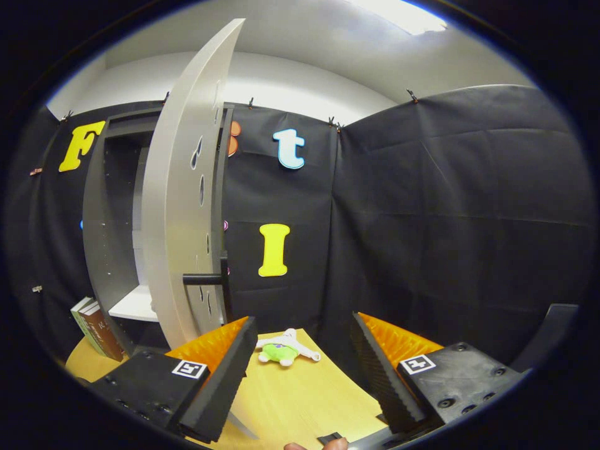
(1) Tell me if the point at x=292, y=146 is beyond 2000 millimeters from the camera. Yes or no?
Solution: no
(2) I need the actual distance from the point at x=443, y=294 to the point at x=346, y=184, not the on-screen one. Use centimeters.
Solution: 90
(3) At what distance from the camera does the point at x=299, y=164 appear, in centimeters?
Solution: 116
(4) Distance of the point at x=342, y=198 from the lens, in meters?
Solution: 1.25
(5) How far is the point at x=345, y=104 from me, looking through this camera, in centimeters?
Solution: 132
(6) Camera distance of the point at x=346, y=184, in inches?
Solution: 48
